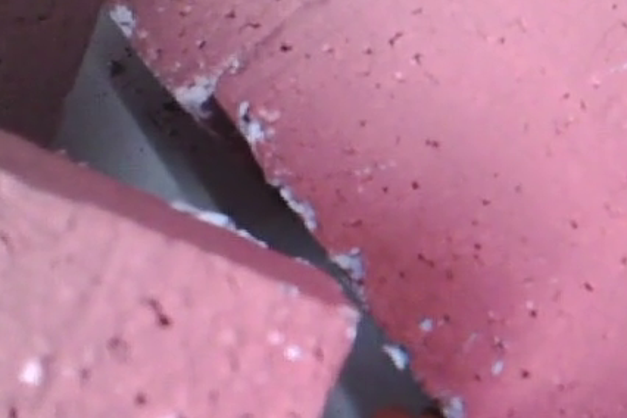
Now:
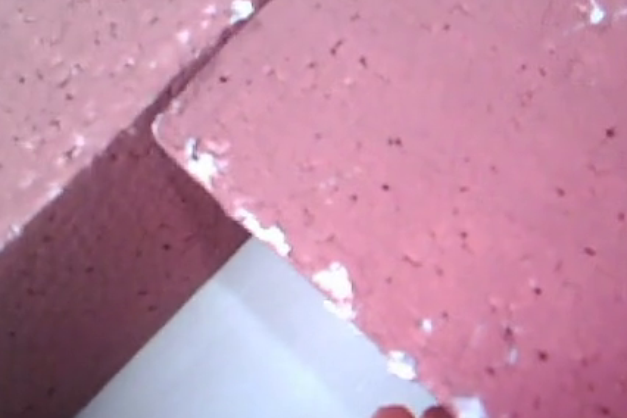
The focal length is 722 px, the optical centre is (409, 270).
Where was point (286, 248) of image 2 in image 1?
moved
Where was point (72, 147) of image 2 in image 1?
out of view
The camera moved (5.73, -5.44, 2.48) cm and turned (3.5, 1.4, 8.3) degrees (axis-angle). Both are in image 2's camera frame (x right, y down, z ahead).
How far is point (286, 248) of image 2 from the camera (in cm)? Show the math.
Match in image 1: it moved, so can't triangulate
Depth ≈ 11.0 cm
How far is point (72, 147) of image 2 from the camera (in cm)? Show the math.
Match in image 1: out of view, so can't triangulate
Depth ≈ 12.1 cm
